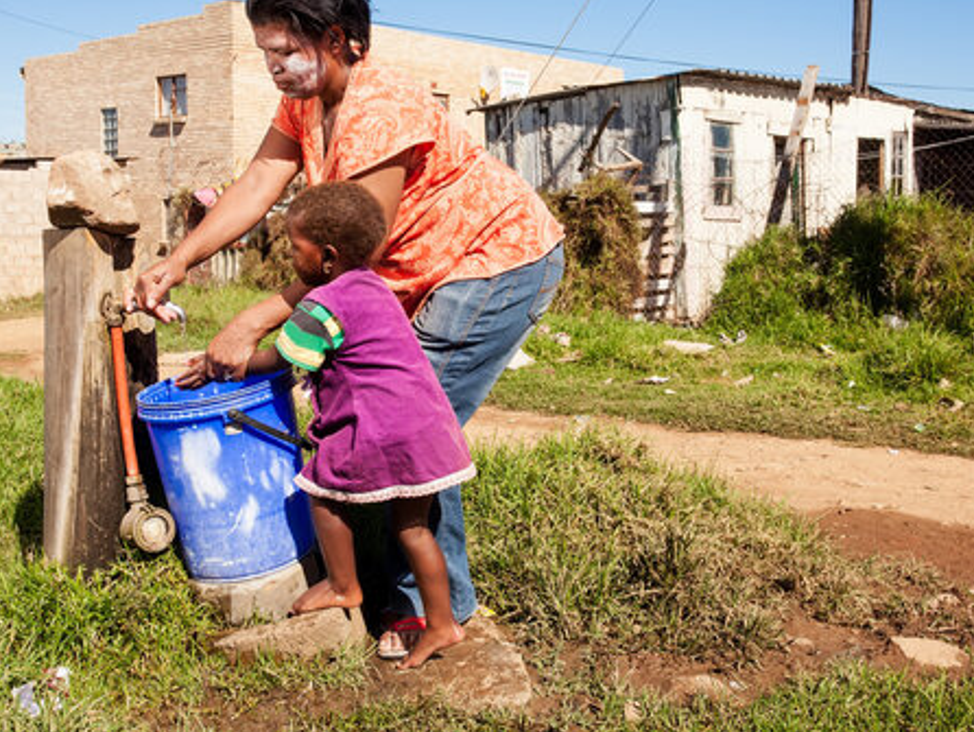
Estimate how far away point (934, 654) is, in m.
2.965
